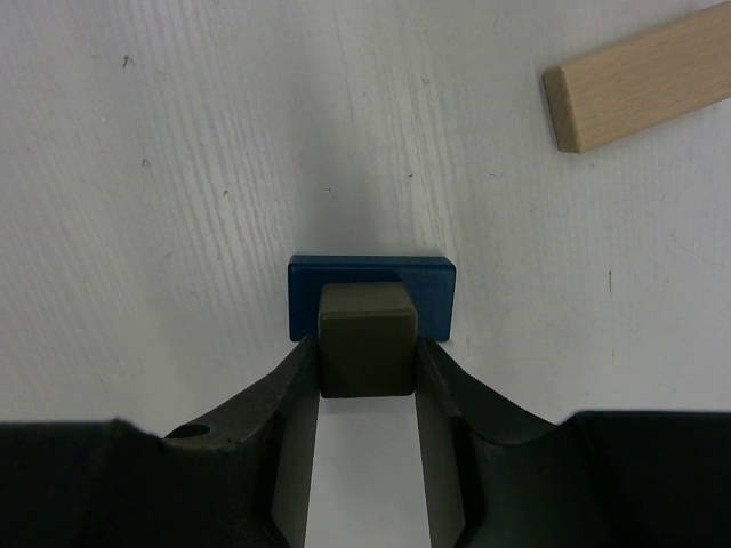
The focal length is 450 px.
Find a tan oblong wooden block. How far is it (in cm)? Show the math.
Pixel: (666, 73)
Edges: (631, 38), (662, 121)
Size in pixels = √((662 − 631)² + (121 − 38)²) = 89 px
Physical size ≈ 2.9 cm
Distance from the camera = focal length × physical size ÷ size in pixels = 450 × 2.9 ÷ 89 = 14.7 cm
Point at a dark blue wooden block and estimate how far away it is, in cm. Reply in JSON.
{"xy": [427, 276], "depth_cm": 15.7}
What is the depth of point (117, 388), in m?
0.17
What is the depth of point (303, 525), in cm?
9.9
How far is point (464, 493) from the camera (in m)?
0.06
